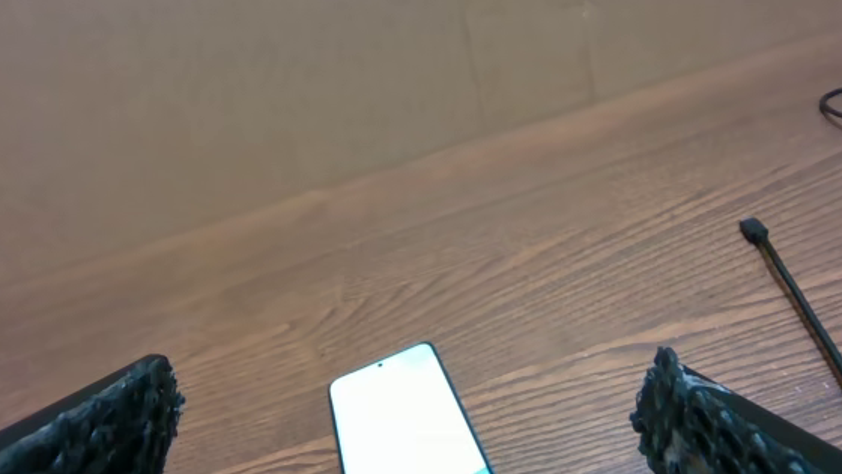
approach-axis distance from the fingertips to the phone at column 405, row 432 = 12 cm.
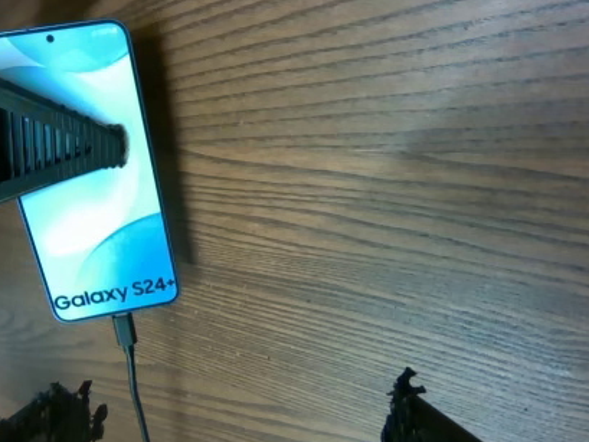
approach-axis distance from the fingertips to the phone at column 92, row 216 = 16 cm.
